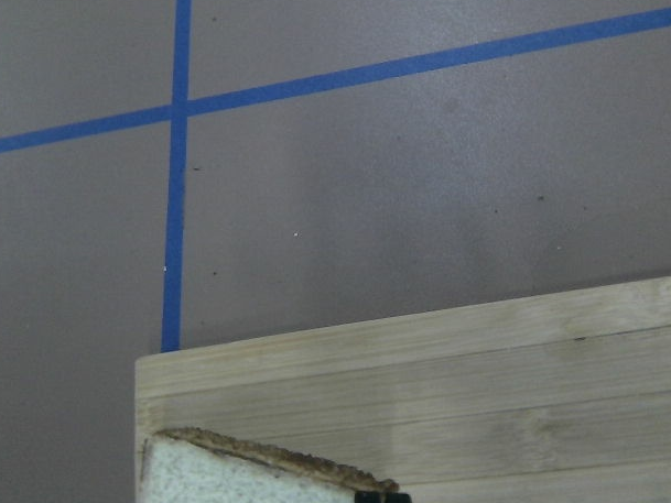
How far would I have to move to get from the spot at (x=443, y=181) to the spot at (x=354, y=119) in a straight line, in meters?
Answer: About 0.059 m.
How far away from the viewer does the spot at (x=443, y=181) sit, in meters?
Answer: Its depth is about 0.248 m.
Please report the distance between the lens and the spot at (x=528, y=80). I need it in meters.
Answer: Close to 0.251 m.
